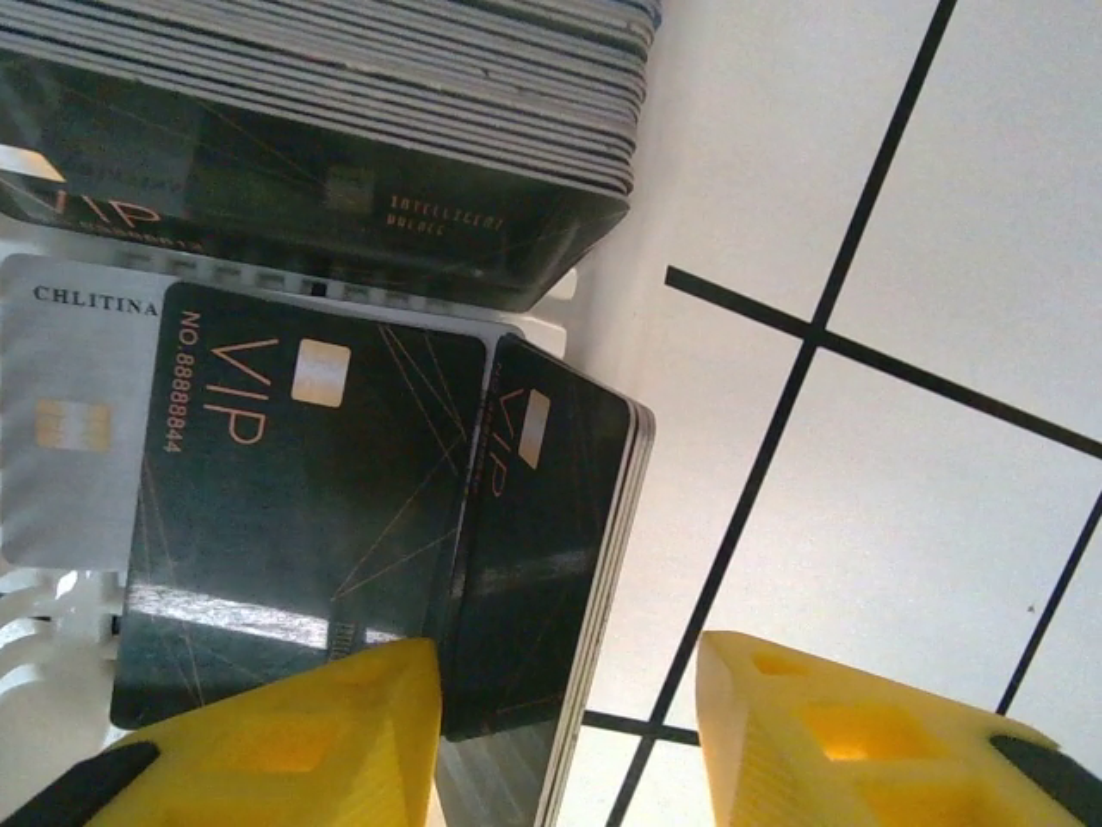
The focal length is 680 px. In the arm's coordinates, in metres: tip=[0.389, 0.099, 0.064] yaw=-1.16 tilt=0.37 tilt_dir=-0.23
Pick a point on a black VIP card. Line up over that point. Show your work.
Black VIP card: at (303, 469)
Going straight down, the gripper lands at: (565, 671)
Offset right in the picture ≈ -0.039 m
Offset up in the picture ≈ 0.021 m
Picture right, in the arm's axes = (cos(yaw), sin(yaw)) = (cos(-1.16), sin(-1.16)) = (0.399, -0.917)
Picture up, in the arm's axes = (-sin(yaw), cos(yaw)) = (0.917, 0.399)
Move = offset right · picture right + offset up · picture up = -0.039 · (0.399, -0.917) + 0.021 · (0.917, 0.399) = (0.004, 0.044) m
Target = tip + move = (0.389, 0.099) + (0.004, 0.044) = (0.393, 0.143) m
Distance to move = √(0.004² + 0.044²) = 0.044 m
Lined up before moving (within 0.02 m)? 0.044 ≥ 0.02, so no
